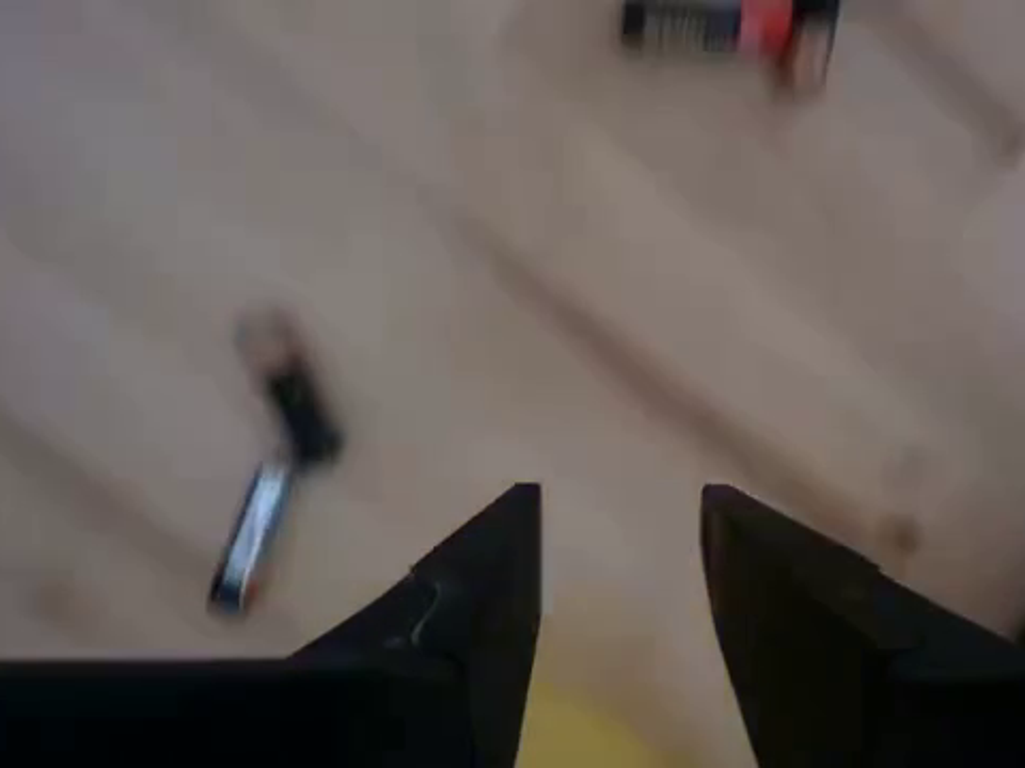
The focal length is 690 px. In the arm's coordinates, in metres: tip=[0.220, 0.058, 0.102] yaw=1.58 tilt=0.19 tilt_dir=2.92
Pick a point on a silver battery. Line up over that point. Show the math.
Silver battery: at (265, 500)
Going straight down, the gripper lands at: (578, 384)
Error right in the image: about -0.097 m
Error up in the image: about -0.035 m
Image right, in the arm's axes = (cos(yaw), sin(yaw)) = (cos(1.58), sin(1.58)) = (-0.009, 1.000)
Image up, in the arm's axes = (-sin(yaw), cos(yaw)) = (-1.000, -0.009)
Move = error right * image right + error up * image up = -0.097 * (-0.009, 1.000) + (-0.035) * (-1.000, -0.009) = (0.036, -0.097) m
New position = tip + move = (0.220, 0.058) + (0.036, -0.097) = (0.256, -0.039) m
Length of the move = sqrt(0.036^2 + (-0.097)^2) = 0.103 m
Lined up before moving (within 0.02 m)? 0.103 >= 0.02, so no
